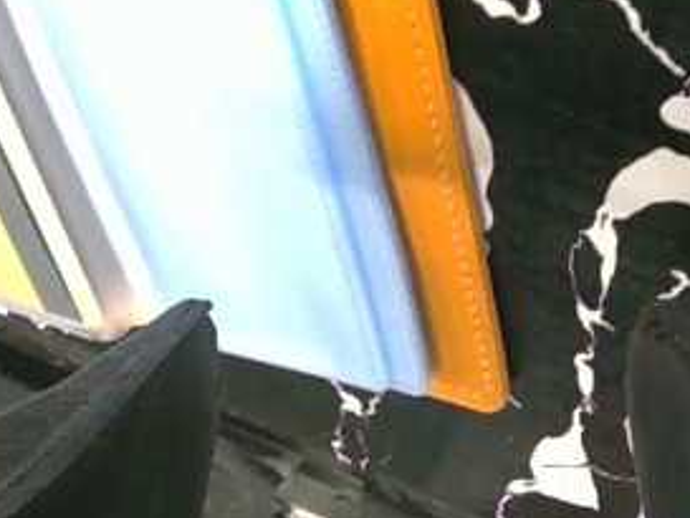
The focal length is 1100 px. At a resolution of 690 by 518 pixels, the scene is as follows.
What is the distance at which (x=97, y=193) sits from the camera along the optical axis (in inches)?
8.22

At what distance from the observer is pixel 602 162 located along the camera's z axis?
155 millimetres

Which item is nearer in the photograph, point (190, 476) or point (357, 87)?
point (190, 476)

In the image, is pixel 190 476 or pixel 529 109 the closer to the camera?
pixel 190 476

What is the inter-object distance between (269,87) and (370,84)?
0.016 meters

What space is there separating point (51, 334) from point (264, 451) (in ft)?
0.209

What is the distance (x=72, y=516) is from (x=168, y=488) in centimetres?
3.1

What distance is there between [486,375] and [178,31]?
0.077 meters

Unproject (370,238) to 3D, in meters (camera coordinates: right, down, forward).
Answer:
(0.004, -0.003, 0.178)

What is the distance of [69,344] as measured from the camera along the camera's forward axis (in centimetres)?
28.4

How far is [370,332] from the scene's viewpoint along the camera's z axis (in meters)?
0.191

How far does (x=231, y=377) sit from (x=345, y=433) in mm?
29

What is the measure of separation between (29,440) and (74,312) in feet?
0.446

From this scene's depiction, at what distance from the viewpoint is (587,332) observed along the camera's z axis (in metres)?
0.178

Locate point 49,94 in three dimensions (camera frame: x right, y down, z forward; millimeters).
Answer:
(-52, -29, 197)

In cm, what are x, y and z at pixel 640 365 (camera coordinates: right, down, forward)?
(3.8, 1.3, 13.8)

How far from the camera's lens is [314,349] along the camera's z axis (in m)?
0.202

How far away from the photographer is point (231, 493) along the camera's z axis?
287mm

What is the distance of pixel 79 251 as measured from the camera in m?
0.217

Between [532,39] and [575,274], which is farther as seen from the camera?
[575,274]

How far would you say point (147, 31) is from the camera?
0.567 ft
